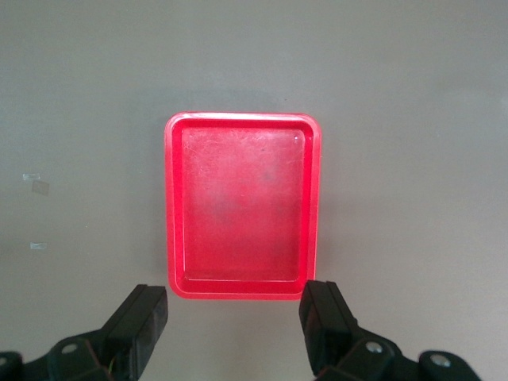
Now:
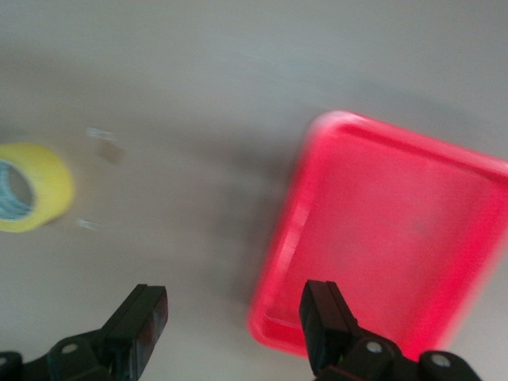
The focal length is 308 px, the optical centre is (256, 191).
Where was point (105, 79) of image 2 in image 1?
[25, 140]
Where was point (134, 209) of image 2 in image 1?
[69, 224]
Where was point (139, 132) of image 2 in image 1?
[57, 168]
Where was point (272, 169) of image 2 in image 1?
[152, 166]
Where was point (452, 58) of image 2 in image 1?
[239, 60]
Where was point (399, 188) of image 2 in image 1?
[242, 153]
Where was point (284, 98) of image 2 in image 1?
[144, 117]
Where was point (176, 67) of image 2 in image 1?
[69, 118]
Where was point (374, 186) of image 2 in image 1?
[224, 157]
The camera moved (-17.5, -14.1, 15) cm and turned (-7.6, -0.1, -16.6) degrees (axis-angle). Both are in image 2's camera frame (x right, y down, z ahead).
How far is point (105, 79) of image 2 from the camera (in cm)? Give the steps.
In image 1: (25, 140)
Lens distortion: small
Corrected for the turn = (25, 140) rotated by (7.6, 0.1, 16.6) degrees = (46, 30)
Shift in x = 46 - 105 = -59 px
Pixels from centre = 46 - 256 = -210 px
Depth = (focal length * move right - pixels from centre * move ahead) / shift = (308 * (-17.5) - (-210) * 15) / (-59) = (-5390 - (-3150)) / (-59) = -2240 / (-59) = 38.0 cm
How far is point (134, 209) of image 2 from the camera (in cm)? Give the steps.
In image 1: (69, 224)
Lens distortion: small
Corrected for the turn = (69, 224) rotated by (7.6, 0.1, 16.6) degrees = (73, 129)
Shift in y = 129 - 209 = -80 px
Pixels from centre = 129 - 191 = -62 px
Depth = (focal length * move down - pixels from centre * move ahead) / shift = (308 * (-14.1) - (-62) * 15) / (-80) = (-4342.8 - (-930)) / (-80) = -3412.8 / (-80) = 42.7 cm
